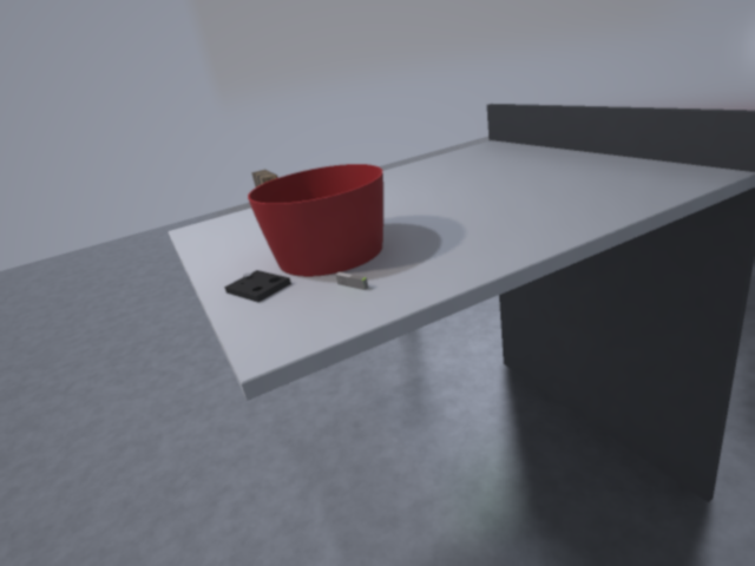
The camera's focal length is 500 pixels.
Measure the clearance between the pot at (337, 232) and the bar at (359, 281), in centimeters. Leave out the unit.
3.7
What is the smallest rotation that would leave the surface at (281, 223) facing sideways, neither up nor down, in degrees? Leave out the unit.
8
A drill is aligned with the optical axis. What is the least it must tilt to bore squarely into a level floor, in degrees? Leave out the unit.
65
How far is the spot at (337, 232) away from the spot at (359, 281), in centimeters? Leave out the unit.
9.9
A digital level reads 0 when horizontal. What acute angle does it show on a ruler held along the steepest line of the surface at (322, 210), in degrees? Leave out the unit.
84
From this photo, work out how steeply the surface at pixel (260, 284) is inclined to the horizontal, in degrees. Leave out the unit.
3
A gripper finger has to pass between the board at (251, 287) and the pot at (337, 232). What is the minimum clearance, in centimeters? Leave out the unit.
2.4
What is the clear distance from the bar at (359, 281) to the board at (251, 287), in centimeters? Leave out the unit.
9.1
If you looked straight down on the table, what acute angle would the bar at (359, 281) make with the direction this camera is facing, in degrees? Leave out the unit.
47
